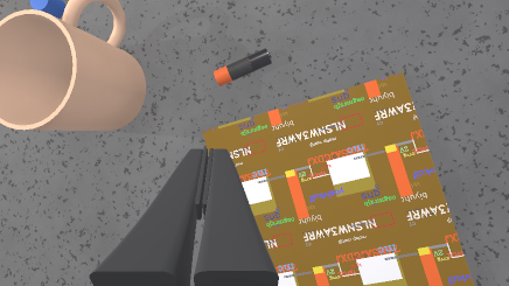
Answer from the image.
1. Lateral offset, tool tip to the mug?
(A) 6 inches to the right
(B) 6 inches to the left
(B)
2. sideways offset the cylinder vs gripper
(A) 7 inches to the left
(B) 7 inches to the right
(A)
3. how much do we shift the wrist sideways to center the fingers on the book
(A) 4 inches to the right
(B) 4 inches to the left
(A)
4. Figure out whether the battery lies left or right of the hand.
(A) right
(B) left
(A)
